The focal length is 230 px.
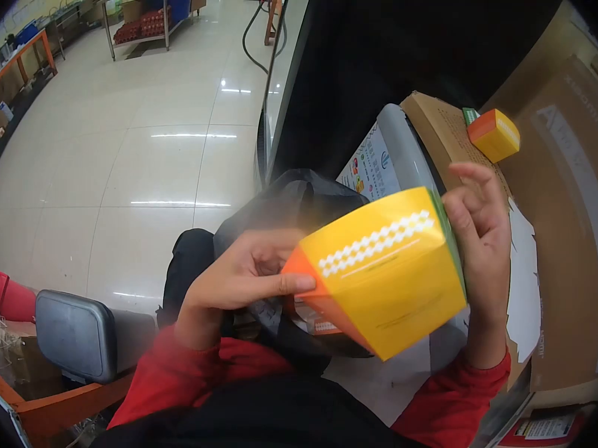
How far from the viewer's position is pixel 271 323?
0.30m

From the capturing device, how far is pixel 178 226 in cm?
103.4

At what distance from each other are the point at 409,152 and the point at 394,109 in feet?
0.40

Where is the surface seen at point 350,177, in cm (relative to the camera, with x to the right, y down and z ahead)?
(14.6, -13.2, 64.0)

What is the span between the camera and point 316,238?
0.17m

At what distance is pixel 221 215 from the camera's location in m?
1.12

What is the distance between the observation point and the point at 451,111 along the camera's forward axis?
0.42m

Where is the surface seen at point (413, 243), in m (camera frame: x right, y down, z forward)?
(0.070, 0.012, 0.129)

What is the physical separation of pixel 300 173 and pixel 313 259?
411 millimetres

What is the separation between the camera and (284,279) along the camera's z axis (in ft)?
0.57

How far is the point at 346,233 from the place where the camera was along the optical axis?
0.522ft

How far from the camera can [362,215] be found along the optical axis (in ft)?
0.51

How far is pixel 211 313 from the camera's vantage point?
0.22 meters

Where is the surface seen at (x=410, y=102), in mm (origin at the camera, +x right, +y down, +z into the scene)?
(249, -268, 418)

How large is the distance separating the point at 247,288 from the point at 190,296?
2.79 inches
